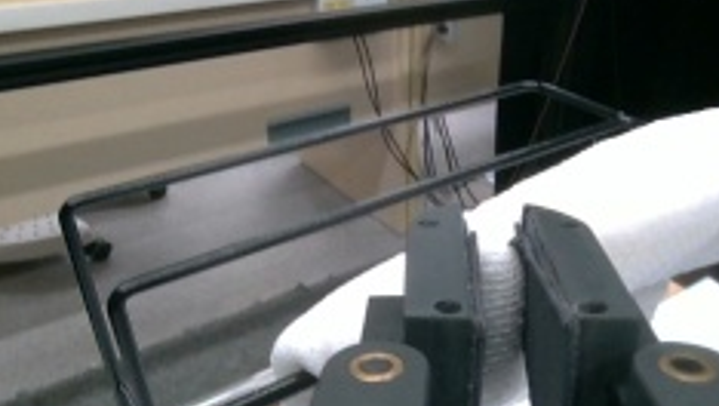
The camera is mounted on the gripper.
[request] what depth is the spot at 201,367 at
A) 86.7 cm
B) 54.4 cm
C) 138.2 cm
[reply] C)
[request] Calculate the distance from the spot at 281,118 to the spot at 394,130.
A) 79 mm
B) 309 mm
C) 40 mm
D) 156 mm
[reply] B)
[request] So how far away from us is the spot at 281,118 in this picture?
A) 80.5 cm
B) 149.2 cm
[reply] B)
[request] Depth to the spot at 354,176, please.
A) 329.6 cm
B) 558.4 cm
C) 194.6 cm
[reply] C)
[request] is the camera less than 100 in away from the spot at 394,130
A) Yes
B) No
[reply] A)
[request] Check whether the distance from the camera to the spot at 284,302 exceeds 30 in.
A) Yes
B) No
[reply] A)
